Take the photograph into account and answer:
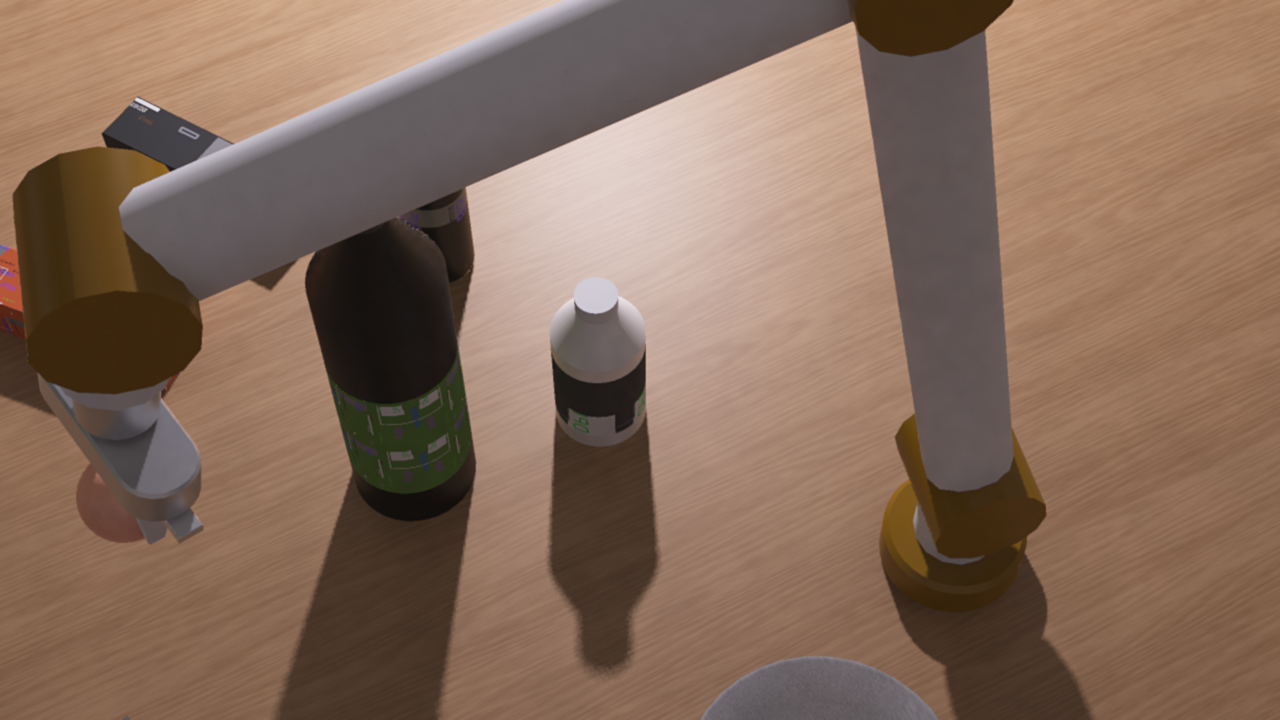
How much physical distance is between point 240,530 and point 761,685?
385 millimetres

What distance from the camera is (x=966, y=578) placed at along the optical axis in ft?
4.191

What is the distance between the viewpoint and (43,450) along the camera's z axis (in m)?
1.379

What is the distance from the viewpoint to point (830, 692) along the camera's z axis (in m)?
1.256

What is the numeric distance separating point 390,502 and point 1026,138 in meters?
0.600

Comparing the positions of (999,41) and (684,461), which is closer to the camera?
(684,461)

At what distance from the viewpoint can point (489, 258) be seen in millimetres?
1473

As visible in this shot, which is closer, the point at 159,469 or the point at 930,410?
the point at 159,469

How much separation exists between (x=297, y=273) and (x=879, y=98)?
701mm

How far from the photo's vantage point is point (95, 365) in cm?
83.3

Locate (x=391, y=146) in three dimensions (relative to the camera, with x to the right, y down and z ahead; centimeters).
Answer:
(-10.5, -9.0, 80.3)

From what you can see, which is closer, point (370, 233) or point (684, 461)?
point (370, 233)

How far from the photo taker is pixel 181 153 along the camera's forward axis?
1.484m

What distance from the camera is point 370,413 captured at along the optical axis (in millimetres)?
1228

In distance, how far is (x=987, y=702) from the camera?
1.265 metres

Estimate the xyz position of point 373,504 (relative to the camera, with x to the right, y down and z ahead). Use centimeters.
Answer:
(-18.9, 10.2, 134.2)

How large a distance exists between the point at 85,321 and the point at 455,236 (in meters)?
0.620
